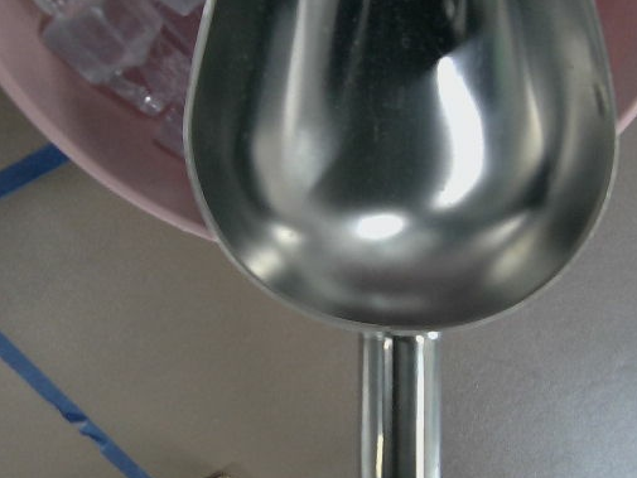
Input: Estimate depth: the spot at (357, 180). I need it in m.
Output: 0.129 m
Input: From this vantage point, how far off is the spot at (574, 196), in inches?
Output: 5.0 in
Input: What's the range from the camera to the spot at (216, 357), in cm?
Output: 31.5 cm
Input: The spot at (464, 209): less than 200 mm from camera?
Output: yes
